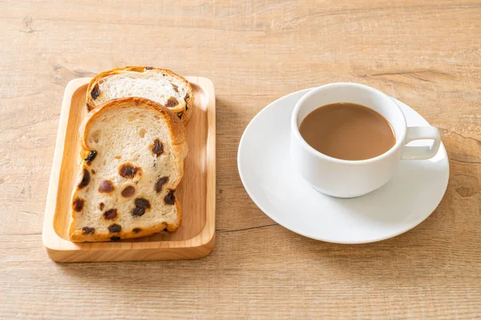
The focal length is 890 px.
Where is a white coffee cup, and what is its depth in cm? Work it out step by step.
Pixel: (356, 170)
Edges: (290, 146), (439, 138)
Apparent size = sqrt((439 - 290)^2 + (146 - 138)^2) = 149 px
Physical size: about 10.6 cm
Distance = focal length * physical size / apparent size = 890 * 10.6 / 149 = 63.3 cm
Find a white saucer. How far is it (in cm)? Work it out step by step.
Pixel: (325, 209)
Edges: (237, 161), (433, 210)
Apparent size = sqrt((433 - 237)^2 + (210 - 161)^2) = 202 px
Physical size: about 14.7 cm
Distance = focal length * physical size / apparent size = 890 * 14.7 / 202 = 64.8 cm
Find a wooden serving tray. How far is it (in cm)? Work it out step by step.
Pixel: (187, 192)
Edges: (46, 206), (214, 173)
Apparent size = sqrt((214 - 46)^2 + (206 - 173)^2) = 171 px
Physical size: about 12.9 cm
Distance = focal length * physical size / apparent size = 890 * 12.9 / 171 = 67.1 cm
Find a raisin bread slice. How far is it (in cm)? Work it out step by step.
Pixel: (128, 172)
Edges: (109, 239), (149, 100)
Apparent size = sqrt((149 - 109)^2 + (239 - 100)^2) = 145 px
Physical size: about 10.6 cm
Distance = focal length * physical size / apparent size = 890 * 10.6 / 145 = 65.1 cm
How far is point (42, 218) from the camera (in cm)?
66.7
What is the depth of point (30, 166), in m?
0.699
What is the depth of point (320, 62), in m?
0.787
